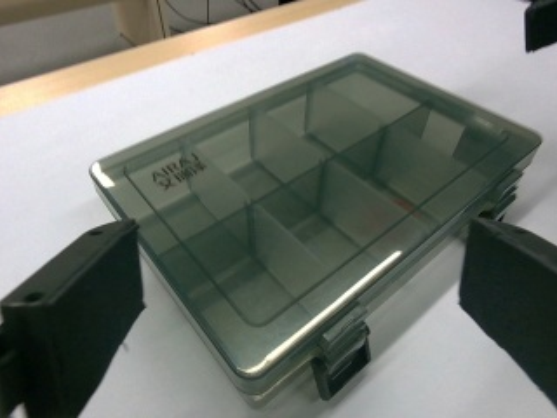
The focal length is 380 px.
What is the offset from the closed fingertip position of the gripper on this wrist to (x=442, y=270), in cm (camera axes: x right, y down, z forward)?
(7.4, 2.3, 7.6)

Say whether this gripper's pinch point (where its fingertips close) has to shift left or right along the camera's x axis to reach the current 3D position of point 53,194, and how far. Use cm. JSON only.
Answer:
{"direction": "left", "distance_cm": 20.4}

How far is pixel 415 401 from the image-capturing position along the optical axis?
0.505 ft

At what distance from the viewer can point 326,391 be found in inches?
6.04

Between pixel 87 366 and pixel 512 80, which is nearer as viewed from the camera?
pixel 87 366

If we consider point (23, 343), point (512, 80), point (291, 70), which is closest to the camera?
point (23, 343)

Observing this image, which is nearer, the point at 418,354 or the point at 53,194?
the point at 418,354

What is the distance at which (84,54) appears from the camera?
4.706ft

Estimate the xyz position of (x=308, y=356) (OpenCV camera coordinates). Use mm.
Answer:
(12, 58, 148)

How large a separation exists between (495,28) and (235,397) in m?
0.349

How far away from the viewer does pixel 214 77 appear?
393mm

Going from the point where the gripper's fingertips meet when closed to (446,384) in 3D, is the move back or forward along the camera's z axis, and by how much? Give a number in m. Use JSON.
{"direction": "forward", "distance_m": 0.042}

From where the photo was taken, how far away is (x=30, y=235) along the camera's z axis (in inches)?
11.56

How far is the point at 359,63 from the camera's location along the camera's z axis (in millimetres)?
268

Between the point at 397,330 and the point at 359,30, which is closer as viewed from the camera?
the point at 397,330

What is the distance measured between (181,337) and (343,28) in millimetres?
342

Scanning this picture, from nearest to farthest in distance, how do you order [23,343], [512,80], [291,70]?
[23,343]
[512,80]
[291,70]

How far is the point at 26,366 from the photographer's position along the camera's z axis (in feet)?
0.204

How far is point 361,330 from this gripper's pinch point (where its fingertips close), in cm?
5.9

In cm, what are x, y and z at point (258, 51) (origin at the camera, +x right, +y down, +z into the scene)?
(-2.2, -17.1, 40.9)

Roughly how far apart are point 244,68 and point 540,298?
36.9 cm

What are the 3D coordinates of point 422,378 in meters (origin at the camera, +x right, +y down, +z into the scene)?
(0.060, 0.071, 0.159)

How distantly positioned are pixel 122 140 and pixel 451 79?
289 millimetres

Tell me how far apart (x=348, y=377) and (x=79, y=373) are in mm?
118

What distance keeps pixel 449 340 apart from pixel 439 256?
4.4 cm

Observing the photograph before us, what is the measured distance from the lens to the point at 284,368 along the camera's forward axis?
143 mm

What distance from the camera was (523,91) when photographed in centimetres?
26.2
